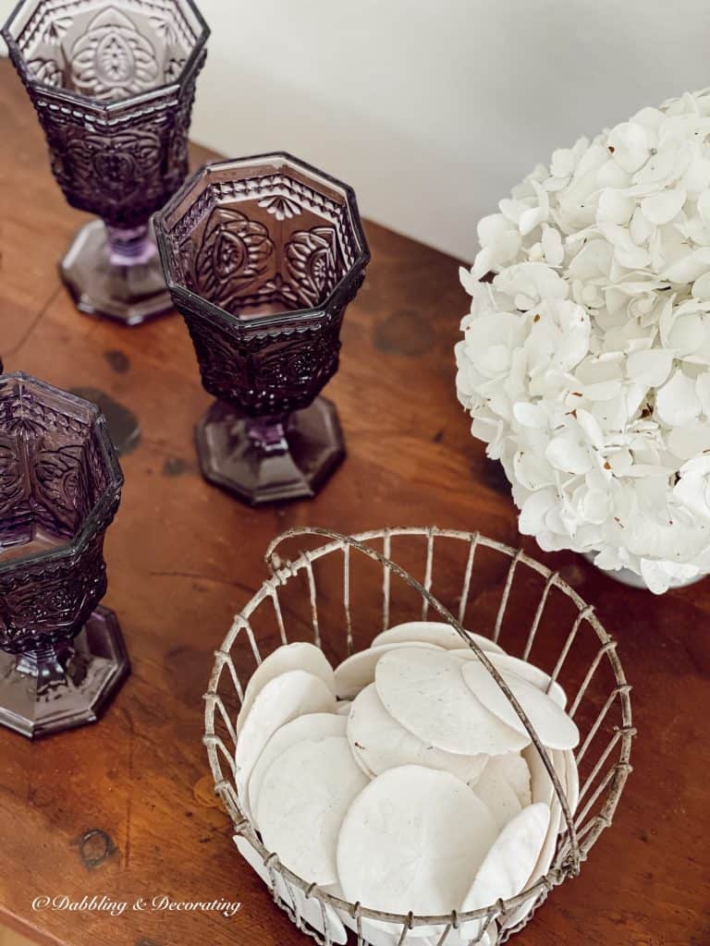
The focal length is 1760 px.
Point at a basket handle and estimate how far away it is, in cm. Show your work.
Position in the image: (448, 620)
Opposite edges: (312, 526), (580, 858)
Apparent size = √((580 − 312)² + (858 − 526)²) = 427 px
True size ≈ 16.2 cm
Depth = focal length × true size ÷ apparent size = 1760 × 16.2 ÷ 427 = 66.8 cm
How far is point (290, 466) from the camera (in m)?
0.802
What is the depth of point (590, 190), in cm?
67.5
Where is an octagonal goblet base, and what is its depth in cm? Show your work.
Position in the image: (275, 462)
Opposite edges: (199, 456), (345, 450)
Apparent size = √((345 − 199)² + (456 − 450)²) = 146 px
True size ≈ 6.7 cm
Depth = focal length × true size ÷ apparent size = 1760 × 6.7 ÷ 146 = 80.8 cm
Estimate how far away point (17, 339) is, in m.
0.842
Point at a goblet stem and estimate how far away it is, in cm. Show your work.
Position in the image: (45, 665)
Opposite edges: (16, 670), (68, 660)
Apparent size = √((68 − 16)² + (670 − 660)²) = 53 px
True size ≈ 2.2 cm
Depth = focal length × true size ÷ apparent size = 1760 × 2.2 ÷ 53 = 73.1 cm
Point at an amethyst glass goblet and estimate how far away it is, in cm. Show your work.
Position in the image: (264, 315)
Opposite edges: (259, 156), (273, 500)
Apparent size = √((273 − 259)² + (500 − 156)²) = 344 px
True size ≈ 15.0 cm
Depth = focal length × true size ÷ apparent size = 1760 × 15.0 ÷ 344 = 76.7 cm
